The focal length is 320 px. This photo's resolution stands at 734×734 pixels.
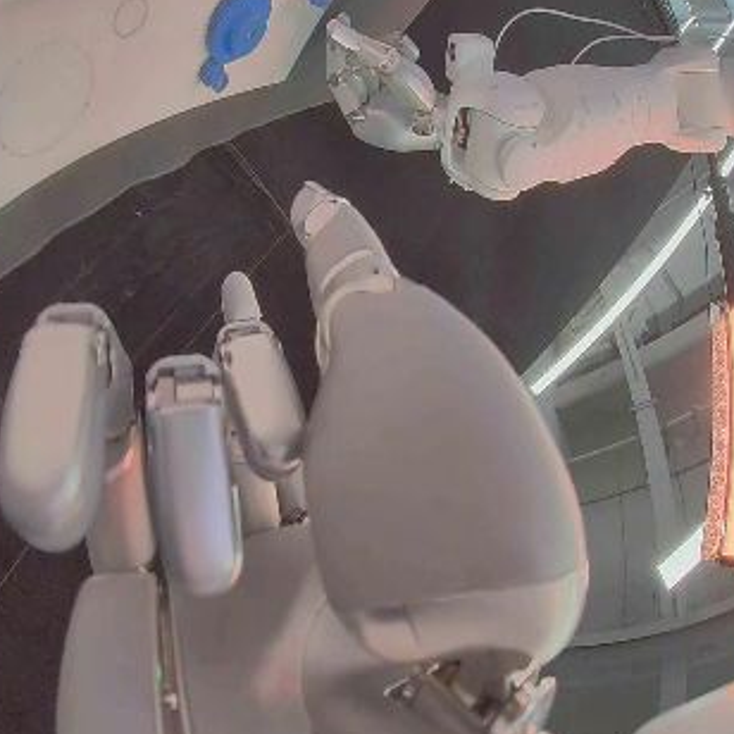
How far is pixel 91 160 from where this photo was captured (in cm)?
16.5

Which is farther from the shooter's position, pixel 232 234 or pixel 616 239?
pixel 616 239

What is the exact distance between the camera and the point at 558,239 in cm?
102.4

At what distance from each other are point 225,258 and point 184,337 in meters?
0.199

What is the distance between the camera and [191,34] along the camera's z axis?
15.5 centimetres

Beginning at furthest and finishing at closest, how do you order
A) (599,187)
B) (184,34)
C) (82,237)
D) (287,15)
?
(599,187) → (82,237) → (287,15) → (184,34)

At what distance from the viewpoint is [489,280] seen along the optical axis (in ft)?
3.554

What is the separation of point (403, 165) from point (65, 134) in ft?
3.078

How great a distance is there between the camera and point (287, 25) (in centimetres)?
24.1

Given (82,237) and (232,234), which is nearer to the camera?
(82,237)

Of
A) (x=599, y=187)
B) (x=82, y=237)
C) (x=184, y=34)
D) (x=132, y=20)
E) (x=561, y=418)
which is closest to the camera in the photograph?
(x=132, y=20)

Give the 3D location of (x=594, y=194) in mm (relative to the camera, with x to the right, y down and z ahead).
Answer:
(851, -481, 954)

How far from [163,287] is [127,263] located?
9.8cm

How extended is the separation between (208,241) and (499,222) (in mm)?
909

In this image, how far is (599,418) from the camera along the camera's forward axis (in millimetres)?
2370

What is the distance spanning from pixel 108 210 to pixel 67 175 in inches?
22.04

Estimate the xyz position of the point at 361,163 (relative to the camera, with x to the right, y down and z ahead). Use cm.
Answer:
(-1.1, -50.1, 90.9)

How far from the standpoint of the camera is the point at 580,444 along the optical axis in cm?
243.5

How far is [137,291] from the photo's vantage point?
0.603m

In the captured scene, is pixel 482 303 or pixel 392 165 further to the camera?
pixel 482 303

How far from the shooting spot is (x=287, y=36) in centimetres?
25.8

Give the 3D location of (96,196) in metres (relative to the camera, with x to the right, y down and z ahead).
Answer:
(-0.230, -0.113, 0.196)

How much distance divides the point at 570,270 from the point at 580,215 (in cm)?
16.9
